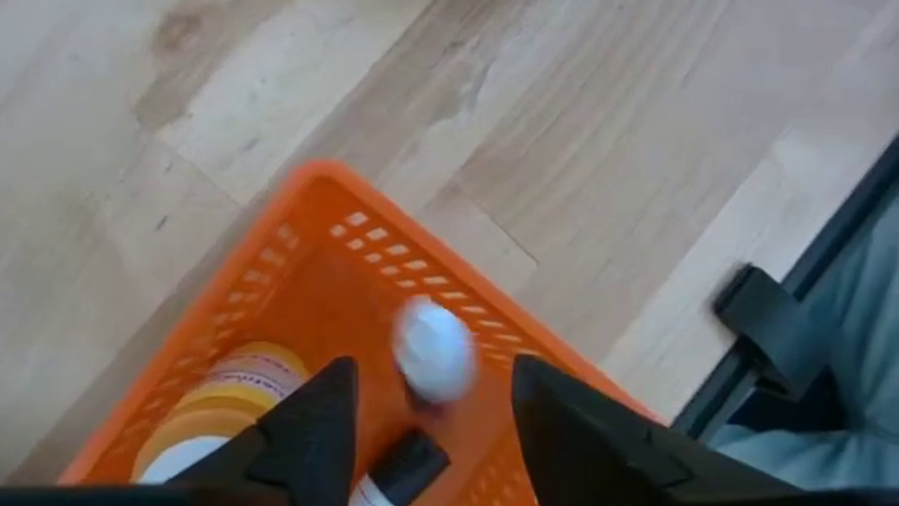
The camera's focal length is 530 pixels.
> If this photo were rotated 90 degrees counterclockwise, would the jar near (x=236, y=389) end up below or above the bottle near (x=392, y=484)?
below
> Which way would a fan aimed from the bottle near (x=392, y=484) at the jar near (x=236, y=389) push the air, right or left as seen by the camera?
left
